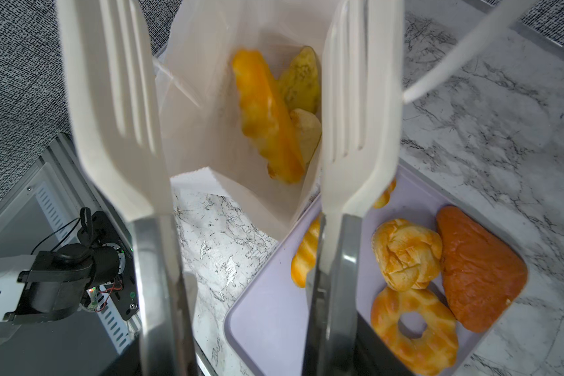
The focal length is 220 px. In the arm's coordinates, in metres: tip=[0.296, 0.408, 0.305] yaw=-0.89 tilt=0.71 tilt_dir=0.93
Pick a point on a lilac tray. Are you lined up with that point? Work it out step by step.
Lilac tray: at (267, 317)
Spot straight below the gripper: (291, 240)
Gap right in the image ≈ -0.043 m
Gap up in the image ≈ -0.113 m
Image right, in the arm's axes = (cos(yaw), sin(yaw)) = (cos(-0.89), sin(-0.89)) = (0.629, -0.777)
Image up, in the arm's axes = (-sin(yaw), cos(yaw)) = (0.777, 0.629)
Move = gap right · image right + gap up · image up = -0.043 · (0.629, -0.777) + (-0.113) · (0.777, 0.629) = (-0.115, -0.038) m
Target = tip + move = (0.296, 0.408) + (-0.115, -0.038) = (0.181, 0.370) m
Length of the move = √((-0.115)² + (-0.038)²) = 0.121 m
Lined up (within 0.02 m)? 0.121 ≥ 0.02, so no
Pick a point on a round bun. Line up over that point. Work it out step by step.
Round bun: at (405, 246)
Spot straight below the gripper: (291, 240)
Gap right in the image ≈ 0.153 m
Gap up in the image ≈ -0.002 m
Image right, in the arm's axes = (cos(yaw), sin(yaw)) = (cos(-0.89), sin(-0.89)) = (0.629, -0.777)
Image up, in the arm's axes = (-sin(yaw), cos(yaw)) = (0.777, 0.629)
Move = gap right · image right + gap up · image up = 0.153 · (0.629, -0.777) + (-0.002) · (0.777, 0.629) = (0.095, -0.120) m
Target = tip + move = (0.296, 0.408) + (0.095, -0.120) = (0.391, 0.288) m
Length of the move = √(0.095² + (-0.120)²) = 0.153 m
Already lined up (within 0.02 m)? 0.153 ≥ 0.02, so no
